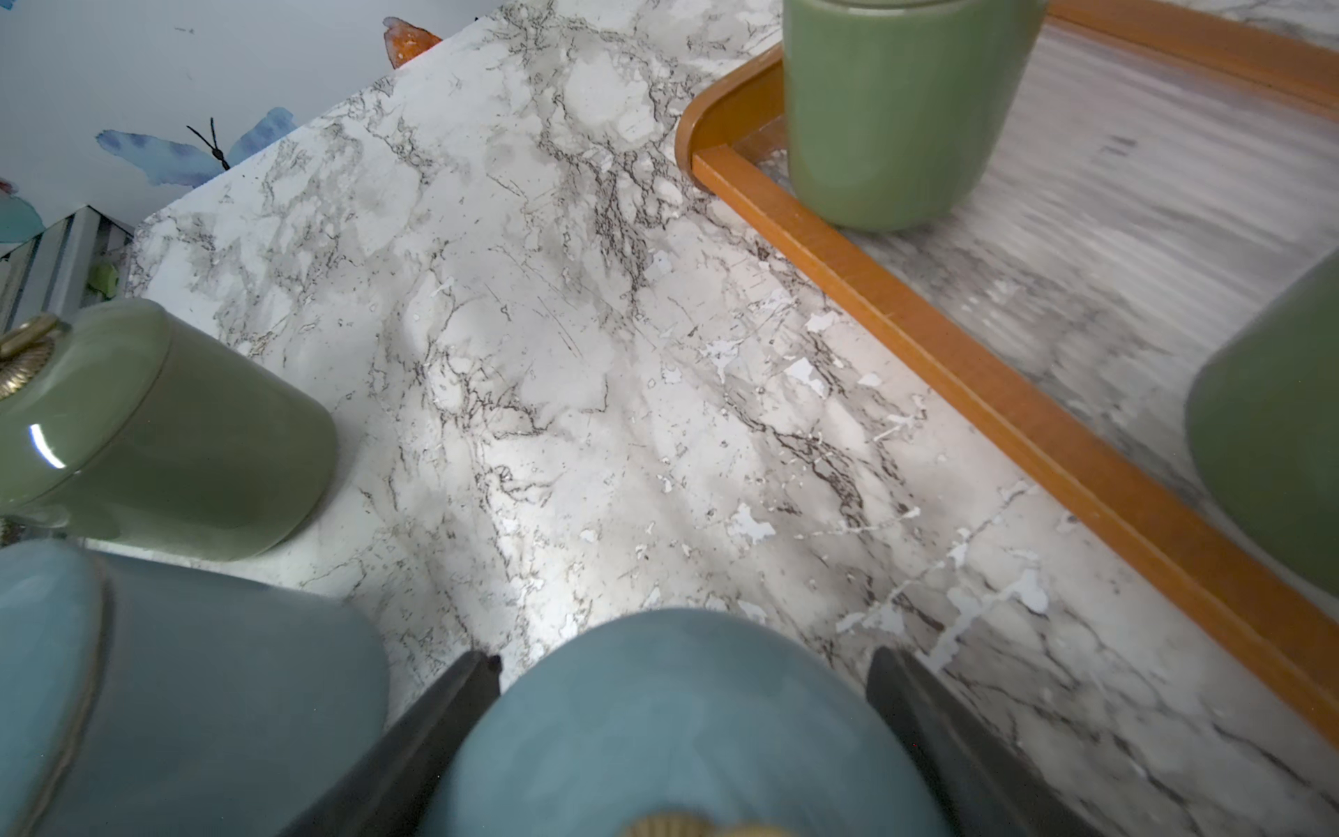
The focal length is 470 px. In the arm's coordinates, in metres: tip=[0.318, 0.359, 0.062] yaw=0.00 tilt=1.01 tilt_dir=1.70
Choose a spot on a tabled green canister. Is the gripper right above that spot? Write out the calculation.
Tabled green canister: pixel (904, 74)
Spot straight below the gripper: (725, 695)
Error right in the image ~ 0.064 m
Error up in the image ~ 0.136 m
Image right, in the arm's axes = (cos(yaw), sin(yaw)) = (cos(0.00), sin(0.00)) = (1.000, 0.000)
Image up, in the arm's axes = (-sin(yaw), cos(yaw)) = (0.000, 1.000)
Move = error right * image right + error up * image up = 0.064 * (1.000, 0.000) + 0.136 * (0.000, 1.000) = (0.064, 0.136) m
New position = tip + move = (0.318, 0.359) + (0.064, 0.136) = (0.382, 0.495) m
Length of the move = sqrt(0.064**2 + 0.136**2) = 0.150 m
Lined up (within 0.02 m)? 0.150 >= 0.02, so no
